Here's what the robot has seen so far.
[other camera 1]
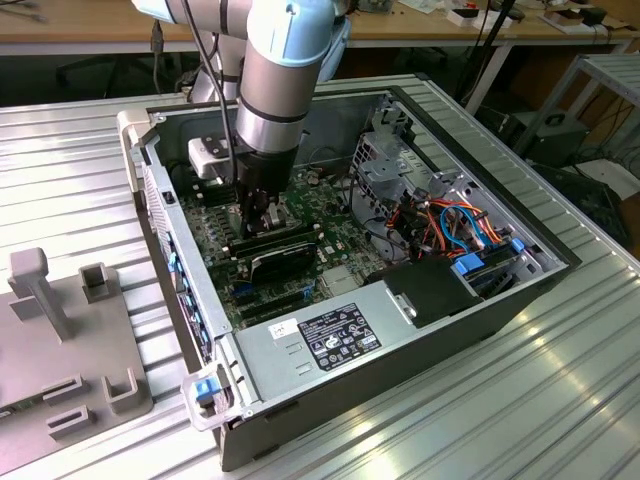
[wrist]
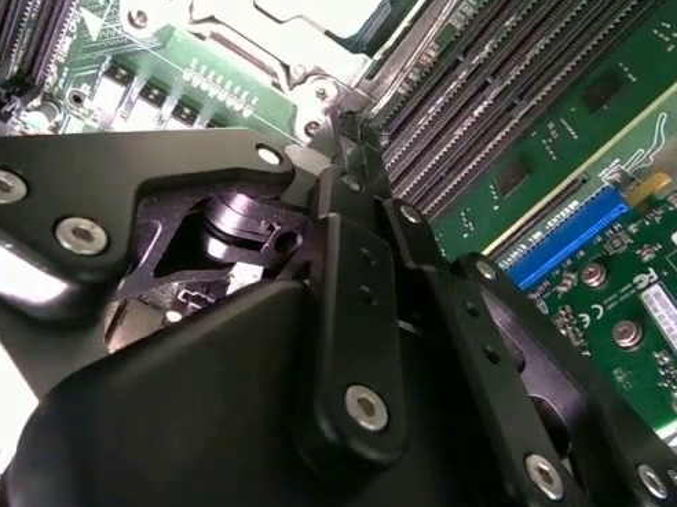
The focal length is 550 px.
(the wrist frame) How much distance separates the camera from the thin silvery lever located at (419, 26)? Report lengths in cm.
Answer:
14
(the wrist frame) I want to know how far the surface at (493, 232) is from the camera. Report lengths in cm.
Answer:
15
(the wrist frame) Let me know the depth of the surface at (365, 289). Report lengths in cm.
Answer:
9
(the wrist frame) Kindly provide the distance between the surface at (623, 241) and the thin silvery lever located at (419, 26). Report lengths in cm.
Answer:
8
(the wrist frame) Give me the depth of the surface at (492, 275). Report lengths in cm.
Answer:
13
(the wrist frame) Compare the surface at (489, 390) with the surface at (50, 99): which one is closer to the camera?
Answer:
surface at (489, 390)
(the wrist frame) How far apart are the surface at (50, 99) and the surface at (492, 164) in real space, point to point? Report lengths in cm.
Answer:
13
